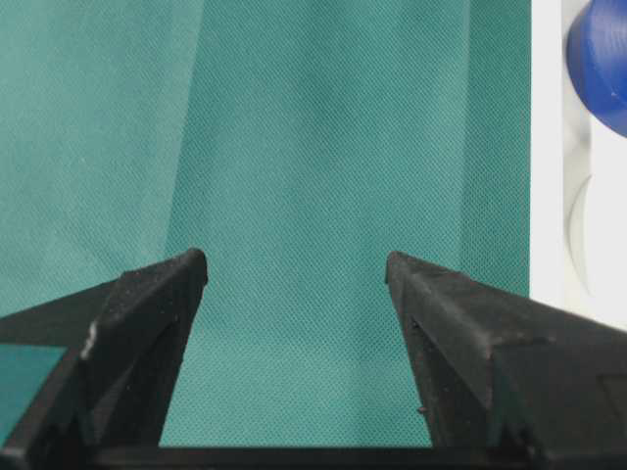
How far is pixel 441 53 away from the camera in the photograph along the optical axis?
0.267 m

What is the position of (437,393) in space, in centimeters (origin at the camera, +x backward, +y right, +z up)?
(-12.3, 2.5, -2.9)

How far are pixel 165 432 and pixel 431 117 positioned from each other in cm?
16.1

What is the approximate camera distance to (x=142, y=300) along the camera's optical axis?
11.0 centimetres

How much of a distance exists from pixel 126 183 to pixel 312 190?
7.2 centimetres

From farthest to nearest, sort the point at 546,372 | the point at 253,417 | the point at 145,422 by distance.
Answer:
the point at 253,417 → the point at 145,422 → the point at 546,372

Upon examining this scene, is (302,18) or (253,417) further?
(302,18)

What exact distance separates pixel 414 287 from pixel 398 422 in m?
0.121

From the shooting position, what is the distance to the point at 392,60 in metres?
0.265

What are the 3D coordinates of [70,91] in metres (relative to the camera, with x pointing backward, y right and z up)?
(-0.253, -0.095, 0.061)

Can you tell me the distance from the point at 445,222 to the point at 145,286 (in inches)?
6.30

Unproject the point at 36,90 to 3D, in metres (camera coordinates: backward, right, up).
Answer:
(-0.252, -0.108, 0.061)

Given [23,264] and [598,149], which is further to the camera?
[598,149]

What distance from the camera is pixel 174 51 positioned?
0.260 meters

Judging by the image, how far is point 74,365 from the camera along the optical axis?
83mm

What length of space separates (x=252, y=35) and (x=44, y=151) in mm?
95

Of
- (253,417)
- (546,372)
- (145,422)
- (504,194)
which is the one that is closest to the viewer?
(546,372)

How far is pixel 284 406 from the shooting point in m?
0.235

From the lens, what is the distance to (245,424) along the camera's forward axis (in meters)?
0.233

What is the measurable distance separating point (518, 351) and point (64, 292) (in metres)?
0.193

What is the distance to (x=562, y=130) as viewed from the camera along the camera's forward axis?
0.262 m

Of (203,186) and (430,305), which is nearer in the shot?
(430,305)

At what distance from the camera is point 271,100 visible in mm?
259
